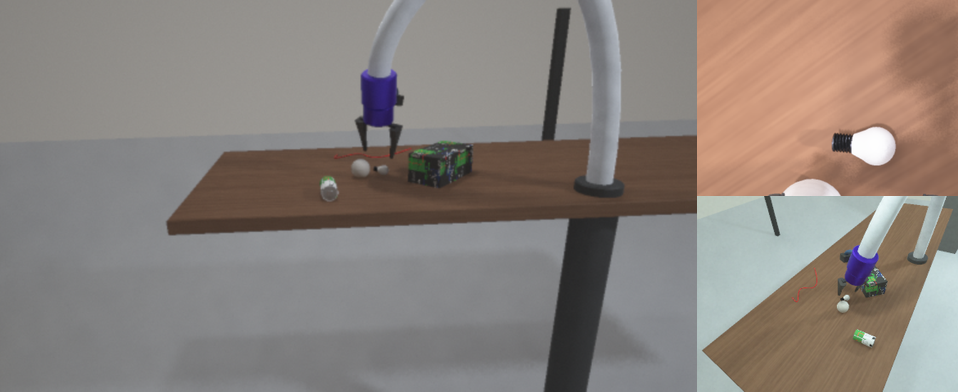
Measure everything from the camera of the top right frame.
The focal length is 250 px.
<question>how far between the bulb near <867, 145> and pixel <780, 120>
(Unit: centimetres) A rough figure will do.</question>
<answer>6 centimetres</answer>
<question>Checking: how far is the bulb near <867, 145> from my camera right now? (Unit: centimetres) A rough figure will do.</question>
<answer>13 centimetres</answer>
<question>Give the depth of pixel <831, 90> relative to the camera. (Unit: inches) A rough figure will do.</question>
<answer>6 inches</answer>
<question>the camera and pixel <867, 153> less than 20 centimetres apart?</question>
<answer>yes</answer>
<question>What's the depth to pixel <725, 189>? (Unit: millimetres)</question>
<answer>182 millimetres</answer>
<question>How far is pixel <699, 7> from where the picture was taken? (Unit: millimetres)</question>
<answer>179 millimetres</answer>
